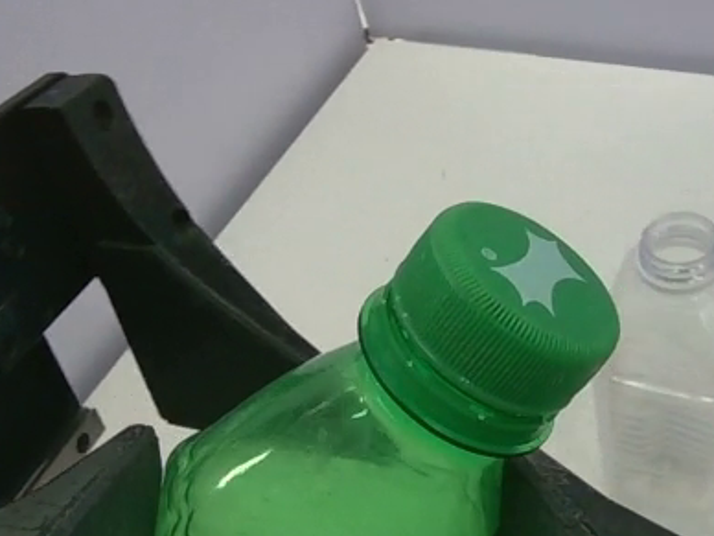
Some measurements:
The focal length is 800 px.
If a pointer moved straight across the picture from right to left, would it pass the green cap @ <488, 323> before the green bottle @ <330, 498>?
Options: no | yes

yes

If a vertical line is drawn on the image halfway between the green cap @ <488, 323> and the green bottle @ <330, 498>, is the green cap @ <488, 323> to its left or right?
Options: left | right

right

